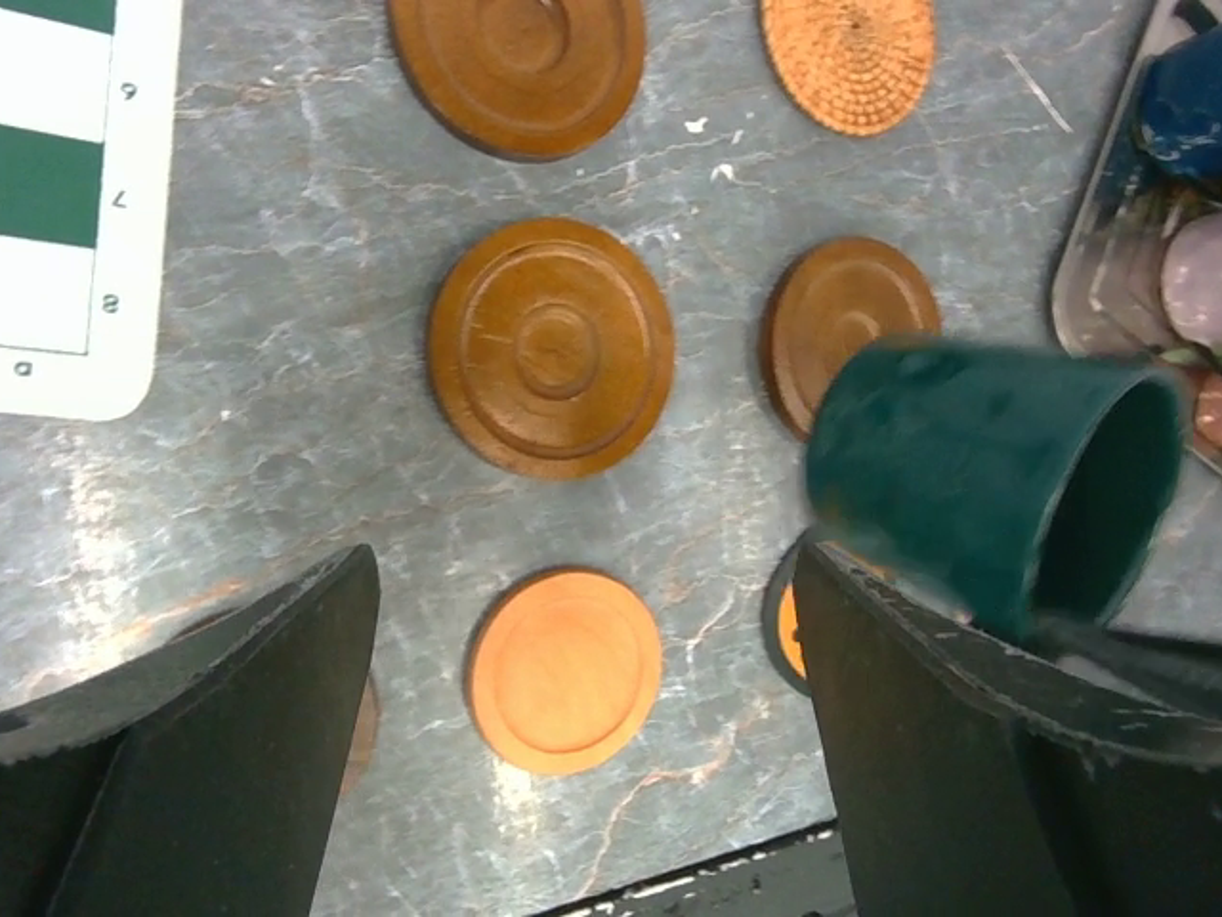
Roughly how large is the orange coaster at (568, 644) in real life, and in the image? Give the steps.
Actual size ~ 8.9 cm
Edge pixels: (518, 766), (611, 578)
Size in the image = sqrt((611 - 518)**2 + (766 - 578)**2) = 210 px
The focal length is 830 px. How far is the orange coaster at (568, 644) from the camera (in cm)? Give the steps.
Distance from the camera = focal length * actual size / size in the image = 830 * 8.9 / 210 = 35.2 cm
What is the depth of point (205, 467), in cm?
30.3
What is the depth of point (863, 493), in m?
0.255
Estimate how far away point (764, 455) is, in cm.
40.3
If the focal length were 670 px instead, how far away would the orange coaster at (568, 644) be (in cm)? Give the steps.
Distance from the camera = focal length * actual size / size in the image = 670 * 8.9 / 210 = 28.4 cm
